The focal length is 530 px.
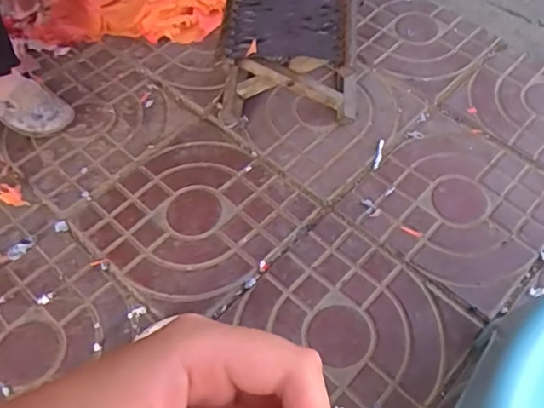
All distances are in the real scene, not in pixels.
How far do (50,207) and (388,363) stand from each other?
0.600 m

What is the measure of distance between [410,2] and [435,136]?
0.338m

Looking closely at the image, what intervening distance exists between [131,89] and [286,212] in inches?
15.75

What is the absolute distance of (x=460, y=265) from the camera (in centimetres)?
82.0

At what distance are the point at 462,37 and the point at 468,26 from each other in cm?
3.1

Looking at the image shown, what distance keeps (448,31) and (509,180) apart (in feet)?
1.183

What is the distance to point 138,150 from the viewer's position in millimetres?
995

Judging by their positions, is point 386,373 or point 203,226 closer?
point 386,373

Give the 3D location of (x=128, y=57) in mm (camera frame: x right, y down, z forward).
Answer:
(-286, -293, 1093)

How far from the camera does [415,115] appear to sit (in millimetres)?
982

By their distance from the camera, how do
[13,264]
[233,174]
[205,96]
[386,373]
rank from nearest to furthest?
[386,373] < [13,264] < [233,174] < [205,96]

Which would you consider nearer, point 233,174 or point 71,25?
point 233,174

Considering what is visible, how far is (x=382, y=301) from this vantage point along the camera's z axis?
0.802 meters

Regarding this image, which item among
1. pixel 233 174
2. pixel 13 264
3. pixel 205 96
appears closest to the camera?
pixel 13 264

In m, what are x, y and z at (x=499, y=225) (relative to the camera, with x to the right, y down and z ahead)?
(0.373, 0.035, 0.843)

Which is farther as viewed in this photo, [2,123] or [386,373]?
[2,123]

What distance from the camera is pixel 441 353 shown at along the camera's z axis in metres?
0.745

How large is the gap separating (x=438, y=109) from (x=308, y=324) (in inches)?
18.88

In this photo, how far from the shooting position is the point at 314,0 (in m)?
0.923

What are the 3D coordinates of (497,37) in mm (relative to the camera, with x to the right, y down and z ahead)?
(455, -337, 1033)

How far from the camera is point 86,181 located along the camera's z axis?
954 mm

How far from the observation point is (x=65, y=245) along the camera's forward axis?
2.888 ft

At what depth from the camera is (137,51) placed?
109.9 centimetres
